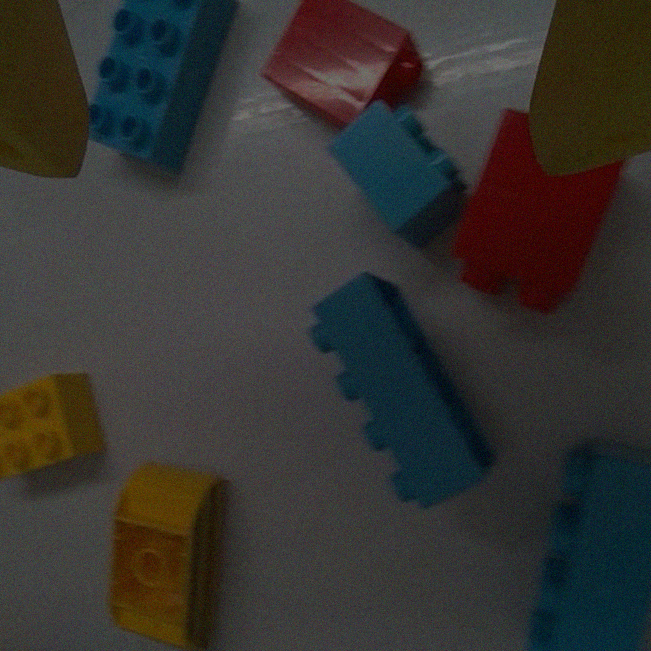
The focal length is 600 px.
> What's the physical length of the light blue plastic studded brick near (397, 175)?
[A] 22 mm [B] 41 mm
[B]
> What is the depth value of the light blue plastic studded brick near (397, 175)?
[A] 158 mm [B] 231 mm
[A]
